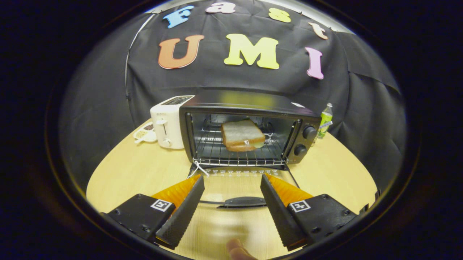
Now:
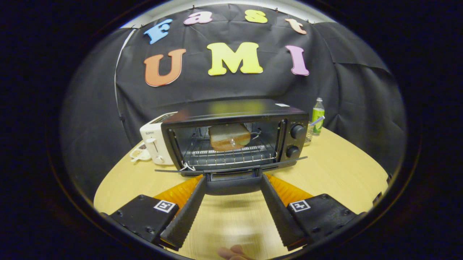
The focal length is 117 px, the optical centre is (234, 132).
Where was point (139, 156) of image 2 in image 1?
[143, 138]
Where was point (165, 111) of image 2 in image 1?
[175, 94]
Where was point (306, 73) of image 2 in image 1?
[321, 76]
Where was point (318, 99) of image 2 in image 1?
[328, 104]
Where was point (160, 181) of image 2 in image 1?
[164, 166]
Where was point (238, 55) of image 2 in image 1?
[256, 49]
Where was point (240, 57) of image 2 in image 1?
[258, 51]
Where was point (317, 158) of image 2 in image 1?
[318, 160]
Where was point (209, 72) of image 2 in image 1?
[225, 61]
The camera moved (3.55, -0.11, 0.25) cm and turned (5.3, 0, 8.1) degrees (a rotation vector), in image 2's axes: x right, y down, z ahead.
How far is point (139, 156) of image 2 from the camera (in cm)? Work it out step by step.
Same point in image 1: (143, 138)
Lens distortion: too large to triangulate
Depth: about 33.1 cm
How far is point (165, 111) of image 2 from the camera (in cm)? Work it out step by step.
Same point in image 1: (175, 94)
Lens distortion: too large to triangulate
Depth: about 60.9 cm
